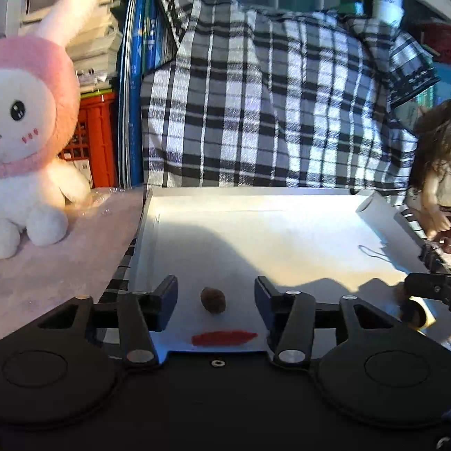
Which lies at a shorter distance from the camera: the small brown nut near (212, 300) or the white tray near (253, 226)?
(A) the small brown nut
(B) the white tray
(A) the small brown nut
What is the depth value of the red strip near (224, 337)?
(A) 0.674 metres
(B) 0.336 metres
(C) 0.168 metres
(C) 0.168 metres
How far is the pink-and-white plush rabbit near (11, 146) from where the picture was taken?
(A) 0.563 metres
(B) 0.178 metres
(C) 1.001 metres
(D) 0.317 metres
(B) 0.178 metres
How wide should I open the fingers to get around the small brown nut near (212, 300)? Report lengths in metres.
0.019 metres
